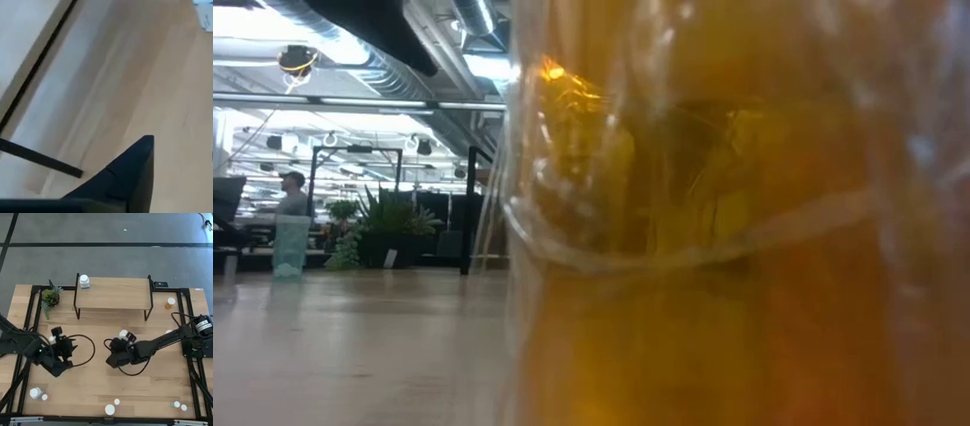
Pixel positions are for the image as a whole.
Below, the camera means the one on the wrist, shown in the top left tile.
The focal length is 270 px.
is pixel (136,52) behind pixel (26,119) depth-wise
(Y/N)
N
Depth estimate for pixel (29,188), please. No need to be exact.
roughly 407 millimeters
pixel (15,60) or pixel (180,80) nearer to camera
pixel (15,60)
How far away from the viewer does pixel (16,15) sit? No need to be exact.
roughly 331 millimeters
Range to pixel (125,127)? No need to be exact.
roughly 362 millimeters
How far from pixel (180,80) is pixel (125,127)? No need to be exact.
roughly 98 millimeters
